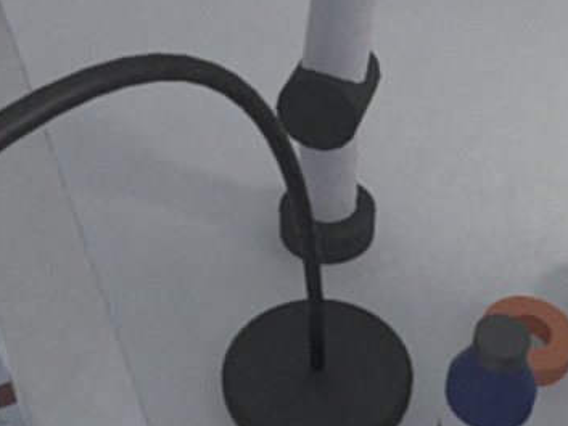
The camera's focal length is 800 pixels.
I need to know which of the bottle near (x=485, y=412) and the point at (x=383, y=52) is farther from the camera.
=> the point at (x=383, y=52)
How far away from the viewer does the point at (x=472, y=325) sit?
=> about 59.8 centimeters
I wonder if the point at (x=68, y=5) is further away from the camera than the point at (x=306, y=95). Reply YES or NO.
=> YES
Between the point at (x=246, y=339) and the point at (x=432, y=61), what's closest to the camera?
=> the point at (x=246, y=339)
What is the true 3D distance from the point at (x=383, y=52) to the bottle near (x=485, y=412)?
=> about 54.4 centimeters
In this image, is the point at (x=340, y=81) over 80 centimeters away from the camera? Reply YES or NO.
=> NO
